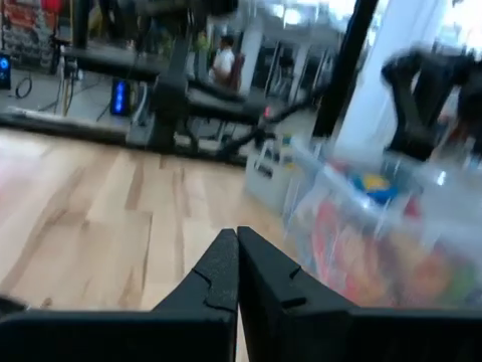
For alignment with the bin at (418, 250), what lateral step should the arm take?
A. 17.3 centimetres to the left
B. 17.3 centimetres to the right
B
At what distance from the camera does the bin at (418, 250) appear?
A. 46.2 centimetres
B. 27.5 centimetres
B
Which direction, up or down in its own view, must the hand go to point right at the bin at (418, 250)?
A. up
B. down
B
